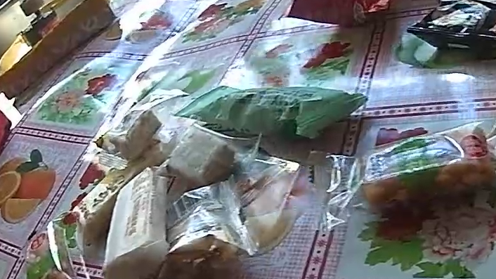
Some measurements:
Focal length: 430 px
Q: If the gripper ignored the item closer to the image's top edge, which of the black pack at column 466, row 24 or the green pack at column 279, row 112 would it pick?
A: The green pack
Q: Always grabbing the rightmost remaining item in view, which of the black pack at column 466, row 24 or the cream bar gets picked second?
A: The cream bar
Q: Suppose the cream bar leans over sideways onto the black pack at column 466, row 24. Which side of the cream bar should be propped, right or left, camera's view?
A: Right
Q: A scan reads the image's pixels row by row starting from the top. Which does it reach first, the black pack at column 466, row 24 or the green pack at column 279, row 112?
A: The black pack
